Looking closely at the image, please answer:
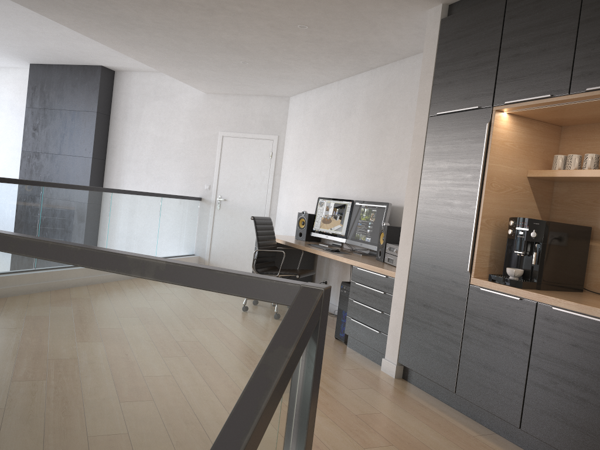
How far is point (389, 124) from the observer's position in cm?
519

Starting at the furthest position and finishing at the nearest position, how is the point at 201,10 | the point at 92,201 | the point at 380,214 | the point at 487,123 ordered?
the point at 92,201 → the point at 380,214 → the point at 201,10 → the point at 487,123

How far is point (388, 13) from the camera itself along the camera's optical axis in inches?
157

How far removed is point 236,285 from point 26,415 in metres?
0.73

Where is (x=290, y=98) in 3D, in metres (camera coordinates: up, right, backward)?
(1.83, -0.13, -7.50)

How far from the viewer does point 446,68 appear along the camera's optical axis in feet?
11.7

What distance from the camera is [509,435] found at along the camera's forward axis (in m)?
2.89

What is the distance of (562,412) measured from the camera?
2.56m

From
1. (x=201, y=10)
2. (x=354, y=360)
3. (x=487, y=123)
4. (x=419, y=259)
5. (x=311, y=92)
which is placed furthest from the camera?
(x=311, y=92)

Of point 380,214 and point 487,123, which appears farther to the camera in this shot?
point 380,214

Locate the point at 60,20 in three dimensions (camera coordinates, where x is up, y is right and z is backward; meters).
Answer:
(2.02, -2.37, -5.13)

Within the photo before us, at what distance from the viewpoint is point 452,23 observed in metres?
3.56

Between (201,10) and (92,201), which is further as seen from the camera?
(92,201)

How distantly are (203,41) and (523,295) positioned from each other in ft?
13.1

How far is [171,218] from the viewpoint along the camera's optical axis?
7.36m

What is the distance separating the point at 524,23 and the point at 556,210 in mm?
1193

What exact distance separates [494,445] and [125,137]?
738 centimetres

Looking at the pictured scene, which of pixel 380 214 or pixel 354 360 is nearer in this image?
pixel 354 360

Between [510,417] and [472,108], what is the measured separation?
1848 millimetres

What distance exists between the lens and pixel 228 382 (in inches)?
46.4

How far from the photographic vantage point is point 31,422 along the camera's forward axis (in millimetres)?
1373

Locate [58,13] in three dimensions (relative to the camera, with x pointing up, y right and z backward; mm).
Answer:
(2004, -2288, -4930)

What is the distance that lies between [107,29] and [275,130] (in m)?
2.91
